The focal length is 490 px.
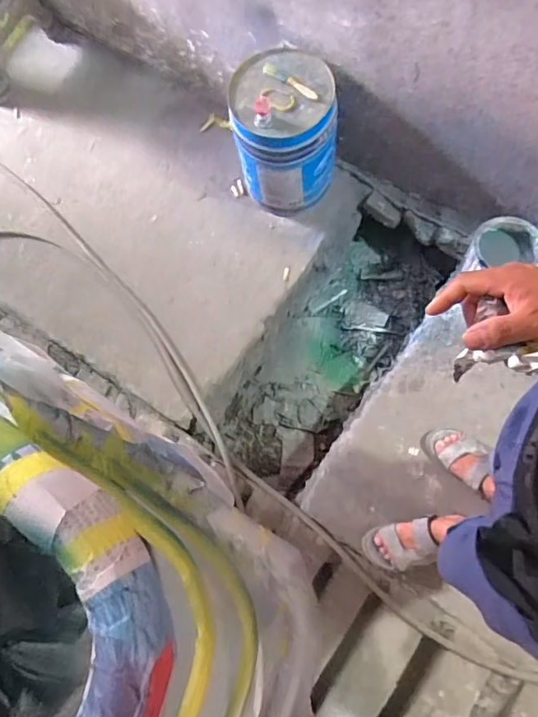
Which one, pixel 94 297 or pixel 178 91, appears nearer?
pixel 94 297

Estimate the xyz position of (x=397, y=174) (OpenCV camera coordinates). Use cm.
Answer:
(41.0, -58.6, 156.5)

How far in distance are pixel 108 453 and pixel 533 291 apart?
1.290 ft

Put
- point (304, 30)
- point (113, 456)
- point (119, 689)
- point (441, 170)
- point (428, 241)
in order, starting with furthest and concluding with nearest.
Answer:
point (428, 241), point (441, 170), point (304, 30), point (113, 456), point (119, 689)

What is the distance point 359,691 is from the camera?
116.0 centimetres

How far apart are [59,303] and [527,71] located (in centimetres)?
131.2

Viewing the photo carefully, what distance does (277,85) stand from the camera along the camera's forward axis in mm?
1305

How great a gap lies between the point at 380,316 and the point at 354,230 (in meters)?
0.34

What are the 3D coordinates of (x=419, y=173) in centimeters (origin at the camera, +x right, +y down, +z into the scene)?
(46.6, -57.3, 152.3)

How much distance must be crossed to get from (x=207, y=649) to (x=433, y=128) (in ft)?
4.56

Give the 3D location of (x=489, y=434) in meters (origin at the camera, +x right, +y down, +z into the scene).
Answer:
(0.604, 0.207, 1.343)

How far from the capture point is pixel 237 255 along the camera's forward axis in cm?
156.2

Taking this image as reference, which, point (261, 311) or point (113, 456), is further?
point (261, 311)

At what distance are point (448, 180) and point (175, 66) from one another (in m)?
1.02

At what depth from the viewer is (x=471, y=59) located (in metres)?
1.08

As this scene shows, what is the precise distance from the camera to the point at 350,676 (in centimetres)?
117.1

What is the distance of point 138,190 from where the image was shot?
5.191ft

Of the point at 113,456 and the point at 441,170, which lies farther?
the point at 441,170

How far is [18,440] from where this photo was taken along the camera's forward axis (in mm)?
270

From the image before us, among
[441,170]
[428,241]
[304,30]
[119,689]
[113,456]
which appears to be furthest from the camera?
[428,241]

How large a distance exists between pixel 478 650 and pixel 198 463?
2.608ft

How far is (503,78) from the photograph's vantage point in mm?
1072

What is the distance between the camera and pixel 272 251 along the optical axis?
59.72 inches
